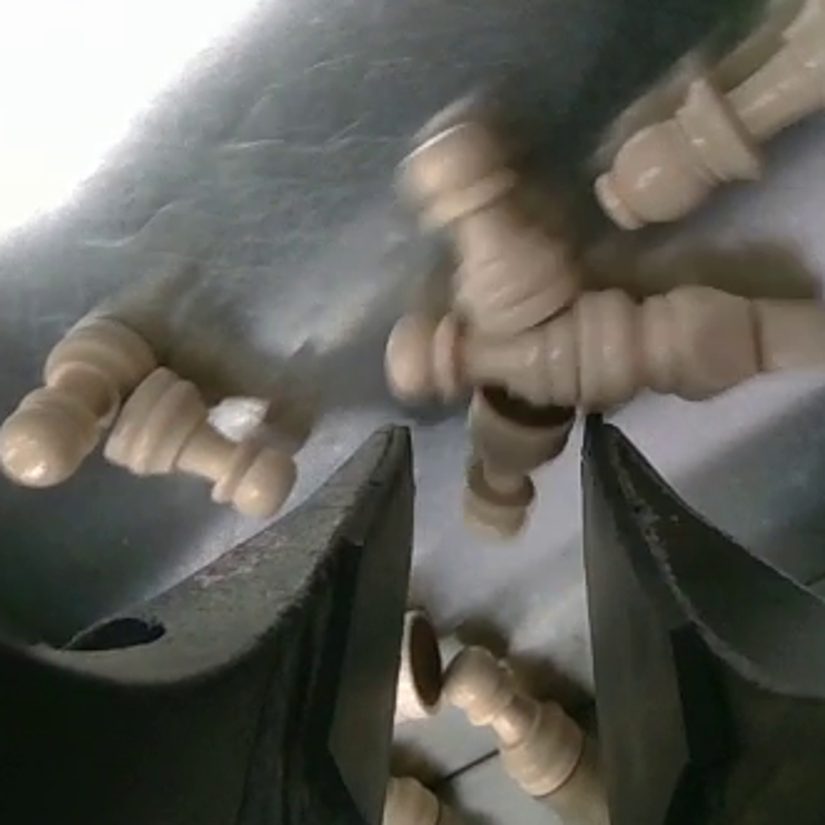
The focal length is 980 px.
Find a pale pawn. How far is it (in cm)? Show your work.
Position in the image: (100, 362)
Edge pixels: (14, 479), (126, 326)
Apparent span = √((126 - 14)² + (479 - 326)²) = 190 px
Actual span ≈ 2.9 cm
Depth = focal length · actual span / apparent span = 980 · 2.9 / 190 = 15.0 cm
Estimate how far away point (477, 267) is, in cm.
13.5
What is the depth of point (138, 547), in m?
0.17
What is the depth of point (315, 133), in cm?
13.9
